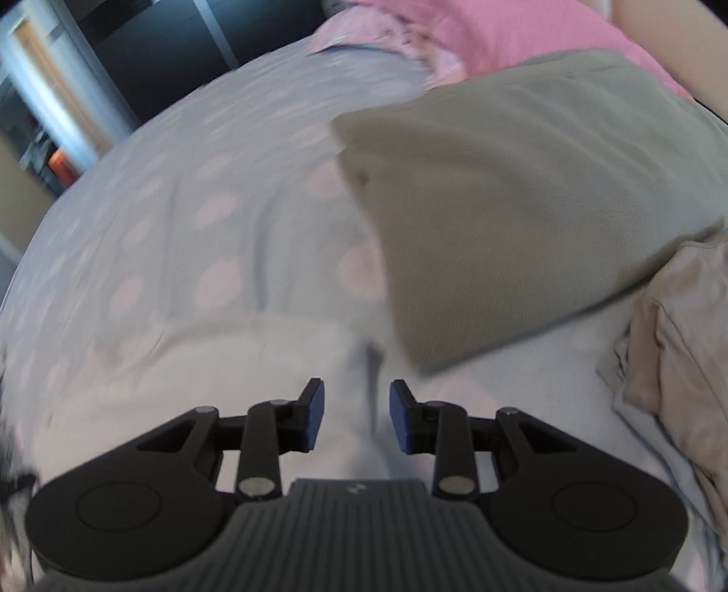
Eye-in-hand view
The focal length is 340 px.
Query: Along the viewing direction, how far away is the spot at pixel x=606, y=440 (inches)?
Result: ~6.7 in.
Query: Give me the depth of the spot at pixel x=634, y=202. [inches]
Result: ~7.7 in.
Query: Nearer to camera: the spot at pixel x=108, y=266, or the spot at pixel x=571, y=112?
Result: The spot at pixel x=571, y=112.
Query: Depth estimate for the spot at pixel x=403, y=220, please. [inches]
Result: ~9.5 in.
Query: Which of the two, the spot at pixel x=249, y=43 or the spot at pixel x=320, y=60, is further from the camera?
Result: The spot at pixel x=249, y=43.
